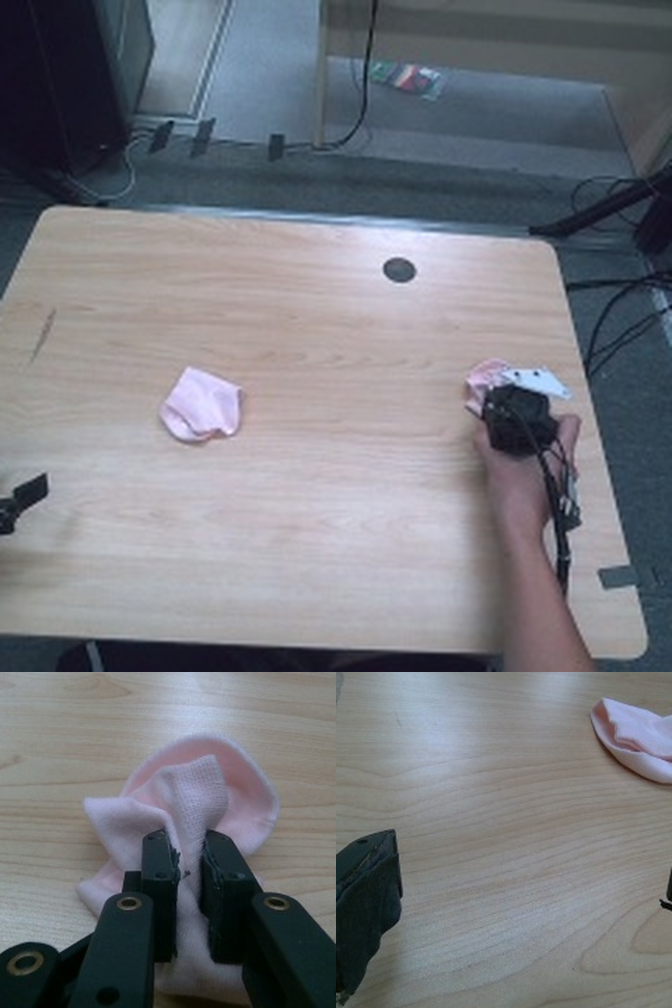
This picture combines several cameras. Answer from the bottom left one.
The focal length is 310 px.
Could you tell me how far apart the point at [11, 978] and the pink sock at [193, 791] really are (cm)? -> 6.6 cm
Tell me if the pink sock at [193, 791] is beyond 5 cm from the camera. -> yes
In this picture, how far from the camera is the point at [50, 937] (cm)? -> 10.2 cm
